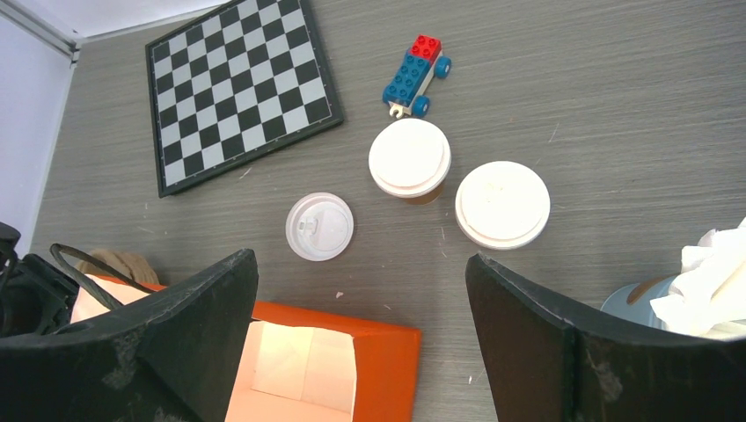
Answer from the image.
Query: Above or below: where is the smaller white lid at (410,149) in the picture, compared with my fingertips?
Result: above
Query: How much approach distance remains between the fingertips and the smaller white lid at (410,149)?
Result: ~23.5 cm
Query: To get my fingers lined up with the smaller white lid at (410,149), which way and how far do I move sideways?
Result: right 4.9 cm
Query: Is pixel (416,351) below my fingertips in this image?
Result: yes
